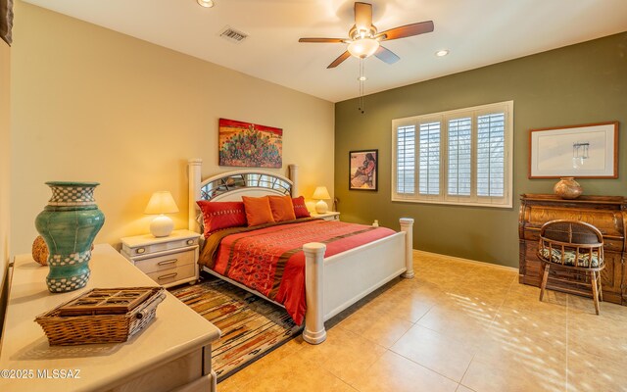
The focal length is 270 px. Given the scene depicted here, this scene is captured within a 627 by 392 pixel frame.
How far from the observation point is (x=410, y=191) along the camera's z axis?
480 cm

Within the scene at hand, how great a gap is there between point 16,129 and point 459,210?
5.45 meters

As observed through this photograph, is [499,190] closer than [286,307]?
No

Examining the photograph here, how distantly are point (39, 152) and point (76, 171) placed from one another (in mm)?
322

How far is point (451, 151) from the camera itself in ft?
14.2

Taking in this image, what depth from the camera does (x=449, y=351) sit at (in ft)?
6.86

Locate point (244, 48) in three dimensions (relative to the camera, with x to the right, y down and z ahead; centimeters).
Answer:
(-88, -188, 346)

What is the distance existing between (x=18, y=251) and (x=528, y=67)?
246 inches

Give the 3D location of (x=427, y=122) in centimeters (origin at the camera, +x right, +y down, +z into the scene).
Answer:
(191, -124, 455)

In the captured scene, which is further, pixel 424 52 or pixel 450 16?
pixel 424 52

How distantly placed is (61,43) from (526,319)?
5303mm

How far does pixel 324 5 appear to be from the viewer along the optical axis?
2.60 meters

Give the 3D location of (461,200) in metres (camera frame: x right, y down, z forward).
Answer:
(2.32, 0.07, 4.25)

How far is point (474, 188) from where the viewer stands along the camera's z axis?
411 cm

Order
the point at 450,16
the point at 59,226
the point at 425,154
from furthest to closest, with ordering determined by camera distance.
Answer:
the point at 425,154 > the point at 450,16 > the point at 59,226

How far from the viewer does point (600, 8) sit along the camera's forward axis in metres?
2.64

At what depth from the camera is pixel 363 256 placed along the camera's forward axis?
2787 mm

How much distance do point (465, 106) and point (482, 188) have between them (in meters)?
1.29

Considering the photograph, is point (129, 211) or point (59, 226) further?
point (129, 211)

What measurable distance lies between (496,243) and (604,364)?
2.19m

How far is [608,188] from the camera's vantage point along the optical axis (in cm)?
317

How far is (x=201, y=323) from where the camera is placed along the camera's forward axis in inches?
32.6

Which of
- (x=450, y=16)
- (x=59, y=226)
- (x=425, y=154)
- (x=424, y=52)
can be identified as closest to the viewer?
(x=59, y=226)
